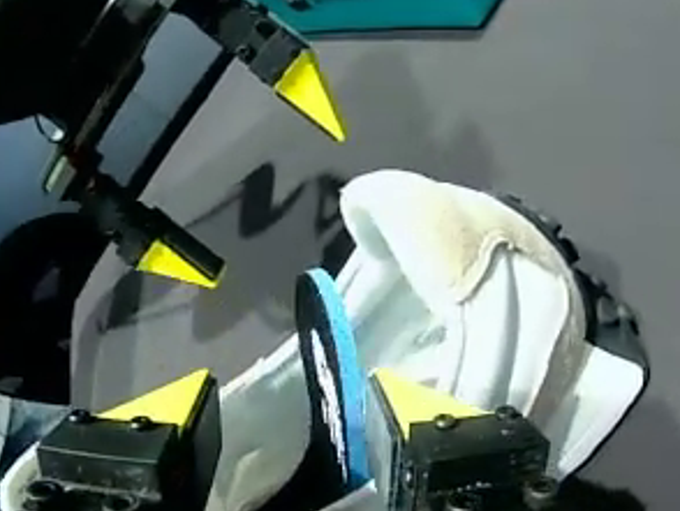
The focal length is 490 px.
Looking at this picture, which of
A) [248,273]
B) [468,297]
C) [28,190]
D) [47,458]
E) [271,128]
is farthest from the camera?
[28,190]

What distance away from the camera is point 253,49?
7.07 inches

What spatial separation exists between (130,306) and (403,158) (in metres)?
0.443

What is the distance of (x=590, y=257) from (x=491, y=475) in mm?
147

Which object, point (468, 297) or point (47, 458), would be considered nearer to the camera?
point (47, 458)

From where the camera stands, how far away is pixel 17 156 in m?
2.072

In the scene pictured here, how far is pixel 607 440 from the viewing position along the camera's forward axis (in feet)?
0.508

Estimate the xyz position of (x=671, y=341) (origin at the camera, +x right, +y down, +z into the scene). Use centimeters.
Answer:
(12.5, 3.6, 15.2)

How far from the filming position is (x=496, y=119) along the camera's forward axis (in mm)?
276

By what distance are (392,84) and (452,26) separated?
7.0cm

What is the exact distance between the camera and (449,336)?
0.393 ft

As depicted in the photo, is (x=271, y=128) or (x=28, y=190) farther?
(x=28, y=190)

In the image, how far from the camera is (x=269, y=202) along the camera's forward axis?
0.445 metres

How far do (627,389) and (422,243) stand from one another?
0.103 meters

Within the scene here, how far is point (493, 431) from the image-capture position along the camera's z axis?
8.5 centimetres

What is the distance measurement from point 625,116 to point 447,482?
20.6 centimetres

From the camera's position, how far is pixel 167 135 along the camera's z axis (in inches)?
95.44

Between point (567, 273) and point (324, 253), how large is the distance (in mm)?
221

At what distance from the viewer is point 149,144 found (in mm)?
2390

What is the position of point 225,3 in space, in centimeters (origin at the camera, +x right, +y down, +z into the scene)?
(-4.5, -10.0, 17.4)

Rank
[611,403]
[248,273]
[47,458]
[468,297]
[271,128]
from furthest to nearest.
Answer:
1. [271,128]
2. [248,273]
3. [611,403]
4. [468,297]
5. [47,458]

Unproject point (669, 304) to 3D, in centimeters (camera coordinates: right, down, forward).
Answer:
(12.7, 2.2, 15.8)

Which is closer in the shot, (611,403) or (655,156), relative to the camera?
(611,403)
